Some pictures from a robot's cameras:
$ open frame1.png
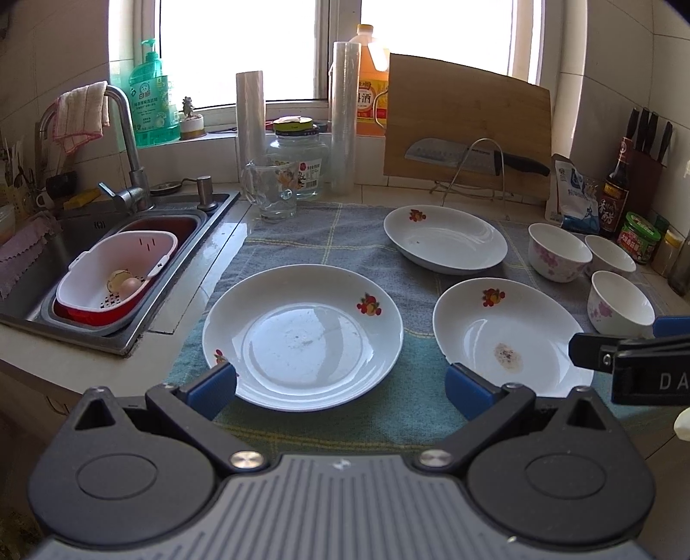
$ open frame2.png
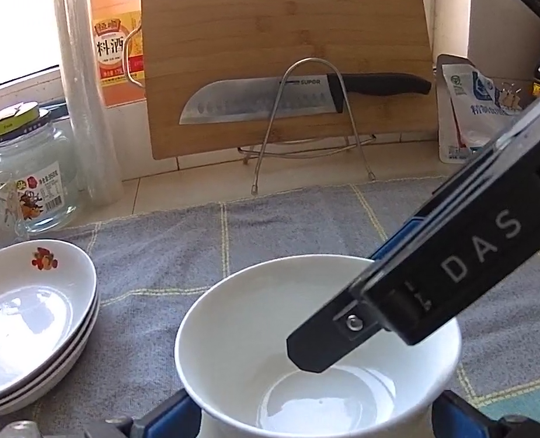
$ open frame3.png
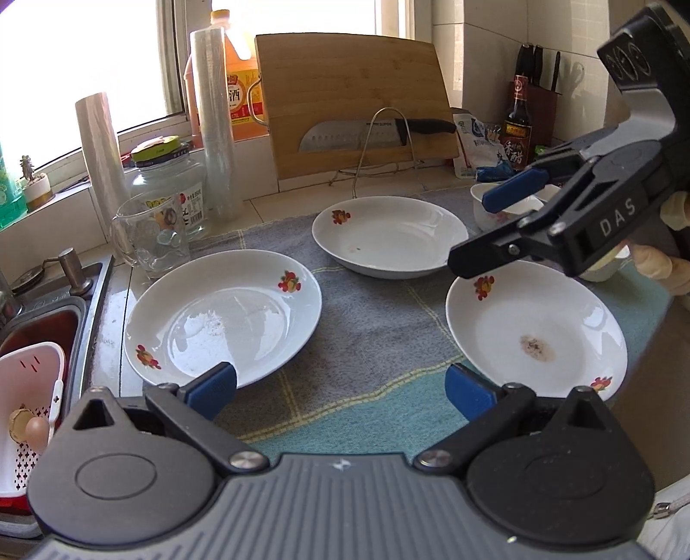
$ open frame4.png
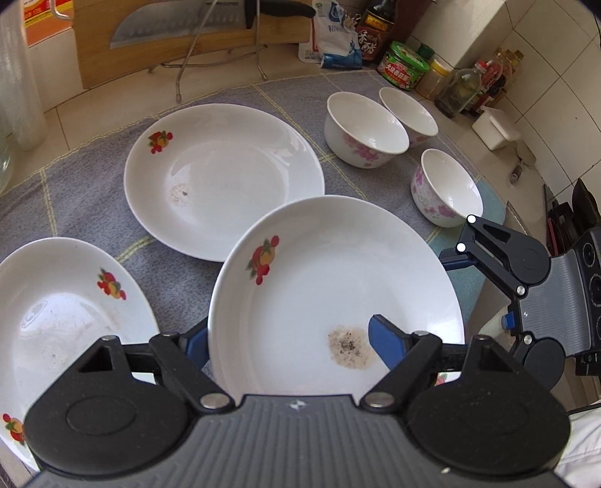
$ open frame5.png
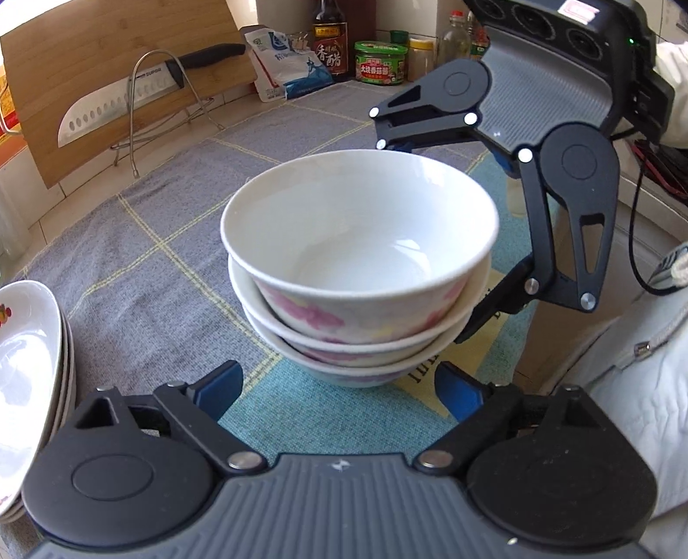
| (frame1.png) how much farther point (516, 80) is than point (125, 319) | 157 mm |
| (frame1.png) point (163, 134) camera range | 616 mm |
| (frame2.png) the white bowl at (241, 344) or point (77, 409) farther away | point (77, 409) |
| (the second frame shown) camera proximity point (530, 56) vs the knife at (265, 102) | the knife at (265, 102) |
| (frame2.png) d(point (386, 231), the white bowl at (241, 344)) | 270 mm |
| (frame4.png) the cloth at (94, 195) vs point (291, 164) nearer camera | the cloth at (94, 195) |
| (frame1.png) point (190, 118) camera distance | 604 mm |
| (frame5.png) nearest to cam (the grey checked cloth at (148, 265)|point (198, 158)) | the grey checked cloth at (148, 265) |
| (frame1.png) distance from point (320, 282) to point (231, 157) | 454 mm |
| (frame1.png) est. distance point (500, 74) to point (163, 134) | 758 mm |
